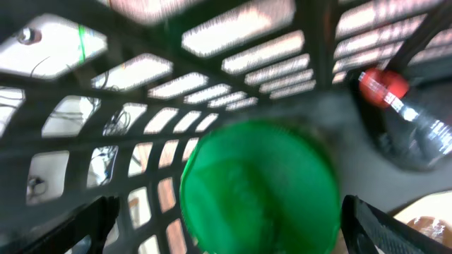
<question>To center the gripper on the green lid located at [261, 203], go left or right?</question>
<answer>Right, no doubt.</answer>
